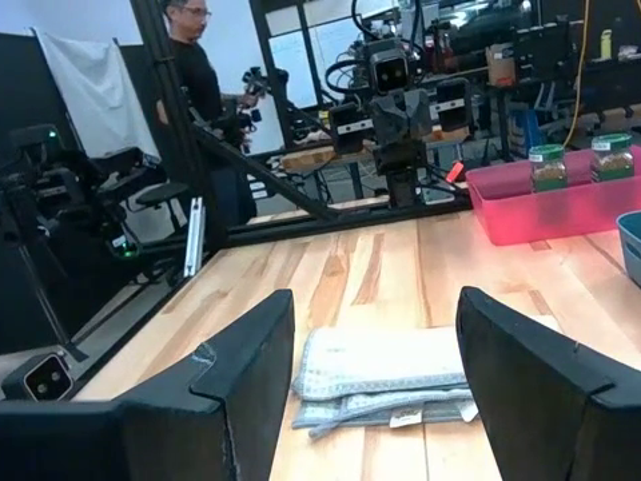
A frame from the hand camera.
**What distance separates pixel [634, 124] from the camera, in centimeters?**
398.4 centimeters from the camera.

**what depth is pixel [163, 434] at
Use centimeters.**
Depth: 4.3 centimeters.

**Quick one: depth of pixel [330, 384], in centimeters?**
It's about 35.5 centimeters away.

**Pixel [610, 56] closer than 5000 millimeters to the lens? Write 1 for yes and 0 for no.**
1

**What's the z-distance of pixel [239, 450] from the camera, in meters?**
That's 0.066 meters.

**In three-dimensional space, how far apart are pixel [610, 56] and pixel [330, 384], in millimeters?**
My estimate is 4594 millimeters.

